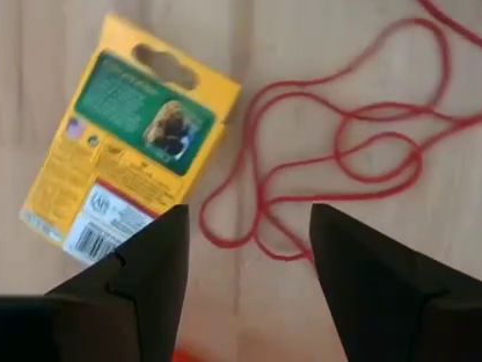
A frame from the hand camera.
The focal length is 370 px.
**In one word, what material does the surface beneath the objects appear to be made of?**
Wood

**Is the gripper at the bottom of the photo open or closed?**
The gripper is open.

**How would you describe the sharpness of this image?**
Somewhat blurry and soft.

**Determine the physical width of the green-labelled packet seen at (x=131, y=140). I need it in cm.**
7.1 centimetres

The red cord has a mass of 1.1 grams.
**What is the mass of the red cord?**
The red cord has a mass of 1.1 grams.

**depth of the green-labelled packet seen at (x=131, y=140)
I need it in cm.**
17.4 centimetres

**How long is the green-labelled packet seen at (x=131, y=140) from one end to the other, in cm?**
11.1 centimetres

